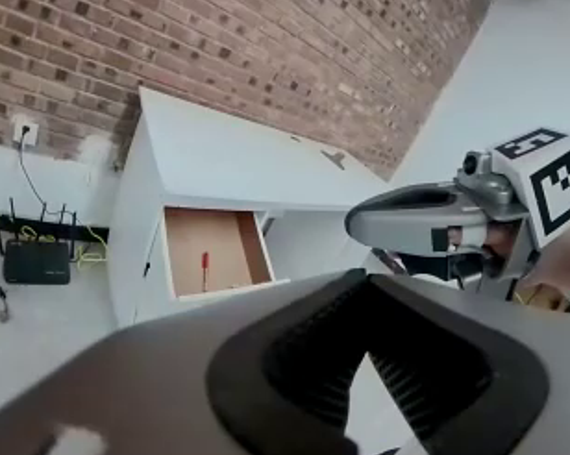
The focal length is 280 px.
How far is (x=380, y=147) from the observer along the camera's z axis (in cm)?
195.7

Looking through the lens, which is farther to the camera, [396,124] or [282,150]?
[396,124]

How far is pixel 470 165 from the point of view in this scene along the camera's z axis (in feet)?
0.649

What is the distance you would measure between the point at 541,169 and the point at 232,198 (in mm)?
665

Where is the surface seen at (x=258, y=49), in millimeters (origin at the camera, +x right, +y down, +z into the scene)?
(-154, -746, 1052)

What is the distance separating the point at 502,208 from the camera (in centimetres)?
15.9

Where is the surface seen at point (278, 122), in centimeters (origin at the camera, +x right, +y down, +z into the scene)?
(-4.9, -52.7, 137.7)

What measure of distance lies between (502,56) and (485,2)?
20.82 inches

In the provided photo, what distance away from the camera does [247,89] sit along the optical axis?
117.2 centimetres

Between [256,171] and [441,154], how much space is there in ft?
5.915

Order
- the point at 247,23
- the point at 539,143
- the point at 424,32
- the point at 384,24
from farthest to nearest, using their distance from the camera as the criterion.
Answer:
the point at 424,32 → the point at 384,24 → the point at 247,23 → the point at 539,143

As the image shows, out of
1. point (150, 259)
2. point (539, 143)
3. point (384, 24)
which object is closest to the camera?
point (539, 143)

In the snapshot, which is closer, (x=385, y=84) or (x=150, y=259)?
(x=150, y=259)

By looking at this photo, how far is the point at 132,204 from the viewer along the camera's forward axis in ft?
2.933

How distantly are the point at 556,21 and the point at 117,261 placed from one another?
3197 mm

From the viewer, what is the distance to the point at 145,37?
2.790ft

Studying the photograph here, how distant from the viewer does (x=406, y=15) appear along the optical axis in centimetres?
120.8

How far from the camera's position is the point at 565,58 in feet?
3.666

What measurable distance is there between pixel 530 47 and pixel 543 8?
41.9cm

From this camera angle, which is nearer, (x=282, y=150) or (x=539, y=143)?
(x=539, y=143)

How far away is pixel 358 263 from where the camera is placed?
65.58 inches

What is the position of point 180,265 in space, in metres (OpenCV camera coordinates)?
(-0.284, 0.109, 0.802)

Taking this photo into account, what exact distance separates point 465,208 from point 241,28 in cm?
115.2
